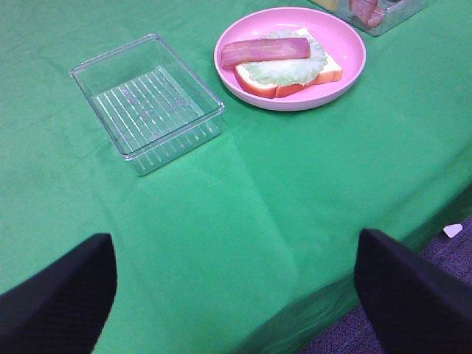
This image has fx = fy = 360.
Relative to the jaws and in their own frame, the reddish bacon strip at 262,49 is 5 centimeters to the right, 4 centimeters up and 44 centimeters forward.
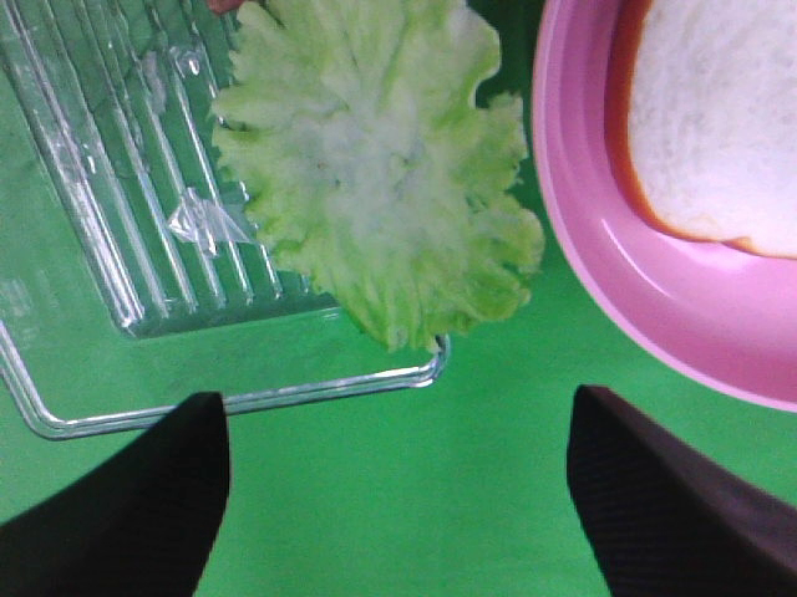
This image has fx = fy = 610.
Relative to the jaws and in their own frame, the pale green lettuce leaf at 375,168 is 0 centimeters to the left, 4 centimeters up and 6 centimeters forward.
